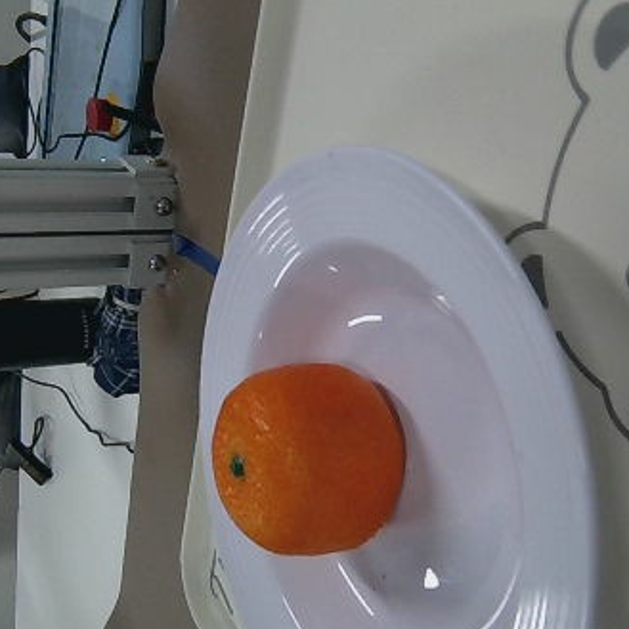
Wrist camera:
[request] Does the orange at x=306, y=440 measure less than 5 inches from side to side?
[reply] Yep
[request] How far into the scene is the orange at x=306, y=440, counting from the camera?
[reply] Roughly 29.7 centimeters
